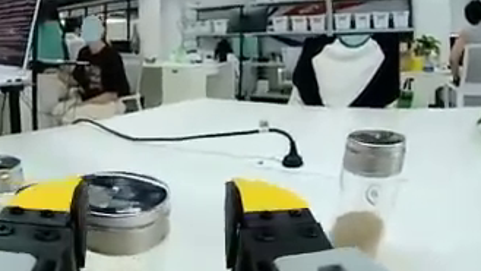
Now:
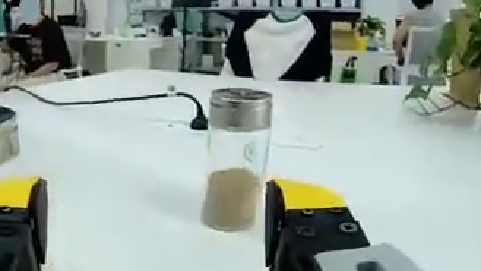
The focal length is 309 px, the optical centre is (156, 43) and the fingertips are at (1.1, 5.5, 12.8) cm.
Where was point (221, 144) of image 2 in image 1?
[346, 188]
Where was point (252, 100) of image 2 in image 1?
[389, 144]
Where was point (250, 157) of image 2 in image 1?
[373, 200]
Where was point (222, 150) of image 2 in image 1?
[346, 194]
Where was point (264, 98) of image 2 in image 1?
[400, 141]
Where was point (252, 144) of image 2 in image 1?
[376, 187]
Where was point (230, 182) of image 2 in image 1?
[354, 226]
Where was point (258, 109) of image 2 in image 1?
[395, 154]
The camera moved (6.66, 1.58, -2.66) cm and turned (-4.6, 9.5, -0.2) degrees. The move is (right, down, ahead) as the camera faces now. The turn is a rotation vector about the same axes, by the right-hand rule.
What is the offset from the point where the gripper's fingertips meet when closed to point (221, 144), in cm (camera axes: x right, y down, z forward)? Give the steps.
In image 1: (346, 188)
Lens distortion: too large to triangulate
Depth by eye: about 23.9 cm
Right of the camera: about 5.3 cm
Down from the camera: about 8.2 cm
From the fingertips = (right, down, depth) - fingertips = (5.3, 8.2, 23.9) - (1.1, 5.5, 12.8) = (4.2, 2.7, 11.1) cm
Would the fingertips close on that exact spot? no
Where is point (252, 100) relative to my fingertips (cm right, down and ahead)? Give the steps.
In image 1: (389, 144)
Lens distortion: too large to triangulate
Depth by eye: about 22.9 cm
Right of the camera: about 7.4 cm
Down from the camera: about 4.4 cm
From the fingertips = (right, down, depth) - fingertips = (7.4, 4.4, 22.9) - (1.1, 5.5, 12.8) = (6.3, -1.1, 10.1) cm
Would the fingertips close on that exact spot? no
